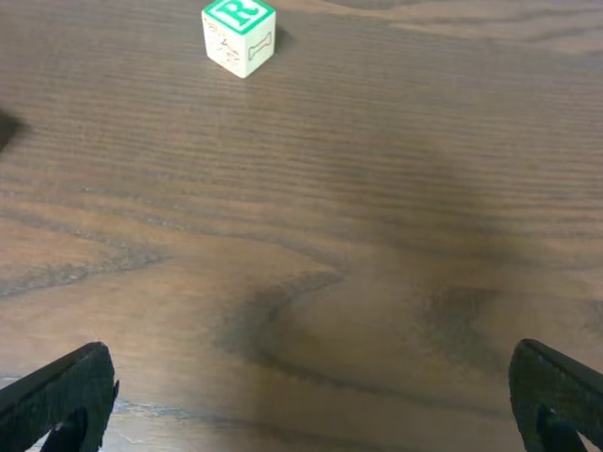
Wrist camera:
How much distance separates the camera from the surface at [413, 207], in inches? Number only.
8.4
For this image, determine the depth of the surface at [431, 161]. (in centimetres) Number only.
22.8
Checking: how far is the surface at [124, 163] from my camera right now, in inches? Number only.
8.2
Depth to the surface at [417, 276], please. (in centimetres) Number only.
19.7
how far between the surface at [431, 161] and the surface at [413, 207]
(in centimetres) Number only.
3.3
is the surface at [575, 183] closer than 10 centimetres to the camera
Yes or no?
No
